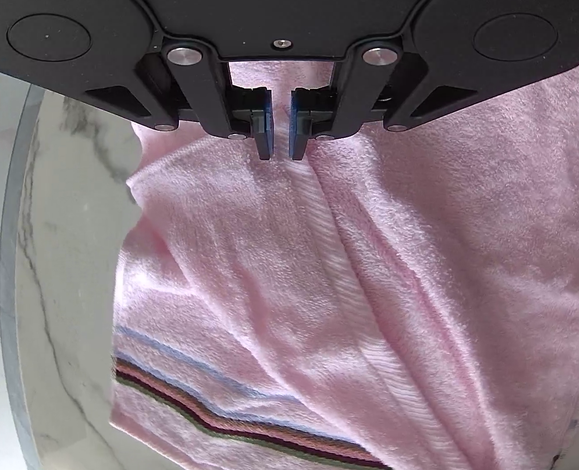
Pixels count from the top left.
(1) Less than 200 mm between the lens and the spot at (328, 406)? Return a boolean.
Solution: True
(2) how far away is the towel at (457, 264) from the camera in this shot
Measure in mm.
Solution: Looks like 136 mm.
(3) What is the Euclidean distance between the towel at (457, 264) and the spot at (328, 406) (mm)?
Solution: The distance is about 90 mm.
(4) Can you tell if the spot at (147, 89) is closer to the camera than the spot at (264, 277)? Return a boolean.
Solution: True
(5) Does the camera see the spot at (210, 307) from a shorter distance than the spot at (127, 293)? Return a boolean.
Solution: True
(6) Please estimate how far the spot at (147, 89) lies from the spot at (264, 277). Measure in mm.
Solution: Around 105 mm.
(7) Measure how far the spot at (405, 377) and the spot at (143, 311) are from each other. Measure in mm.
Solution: It comes to 155 mm.
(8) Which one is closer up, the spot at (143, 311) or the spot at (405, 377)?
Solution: Should be the spot at (405, 377).
